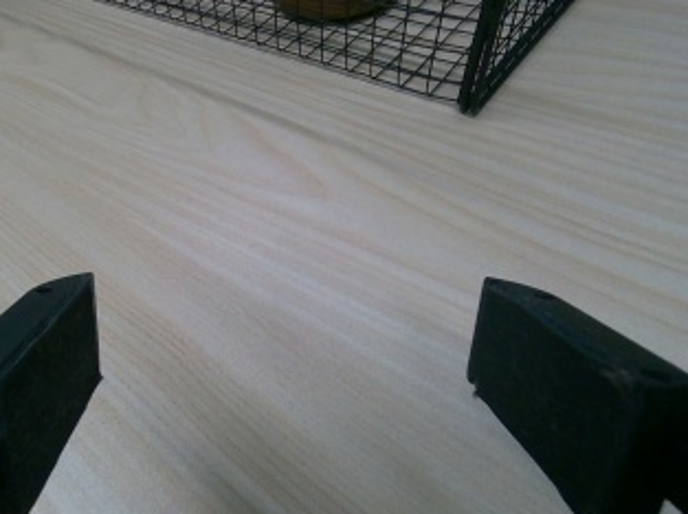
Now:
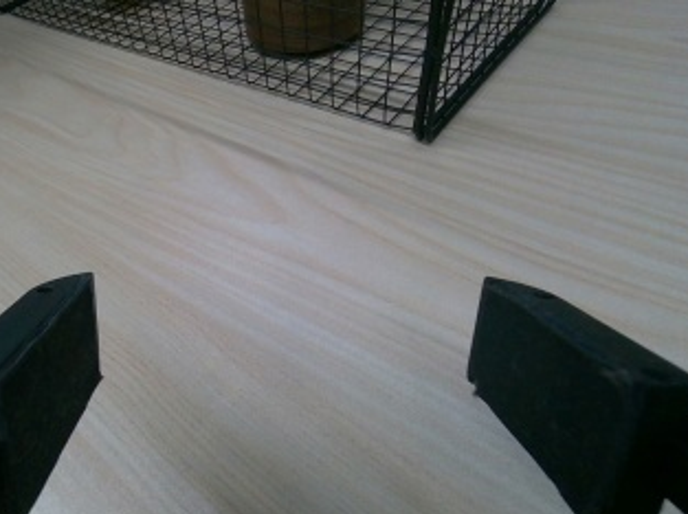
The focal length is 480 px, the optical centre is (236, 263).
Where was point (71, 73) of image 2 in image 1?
[89, 39]
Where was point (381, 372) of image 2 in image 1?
[434, 354]
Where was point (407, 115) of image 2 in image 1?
[450, 85]
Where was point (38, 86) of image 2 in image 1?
[55, 52]
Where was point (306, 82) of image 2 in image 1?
[341, 49]
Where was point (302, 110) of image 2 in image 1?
[337, 80]
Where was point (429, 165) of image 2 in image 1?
[474, 138]
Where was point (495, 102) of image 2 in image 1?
[543, 72]
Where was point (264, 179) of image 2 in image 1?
[300, 151]
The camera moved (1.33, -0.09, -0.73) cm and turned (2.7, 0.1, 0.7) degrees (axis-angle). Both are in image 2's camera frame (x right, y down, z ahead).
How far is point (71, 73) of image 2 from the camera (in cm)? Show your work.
In image 1: (89, 39)
Lens distortion: small
Without the rotation = (89, 39) rotated by (-2.7, -0.1, -0.7) degrees = (89, 68)
Shift in x = 89 - 71 = 18 px
Pixels from centre = 89 - 236 = -147 px
Depth = (focal length × move right - pixels from centre × move ahead) / shift = (480 × 1.33 - (-147) × (-0.73)) / 18 = (638.4 - 107.31) / 18 = 531.09 / 18 = 29.5 cm
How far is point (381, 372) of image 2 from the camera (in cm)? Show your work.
In image 1: (434, 354)
Lens distortion: small
Without the rotation = (434, 354) rotated by (-2.7, -0.1, -0.7) degrees = (436, 375)
Shift in x = 436 - 381 = 55 px
Pixels from centre = 436 - 236 = 200 px
Depth = (focal length × move right - pixels from centre × move ahead) / shift = (480 × 1.33 - 200 × (-0.73)) / 55 = (638.4 - (-146)) / 55 = 784.4 / 55 = 14.3 cm
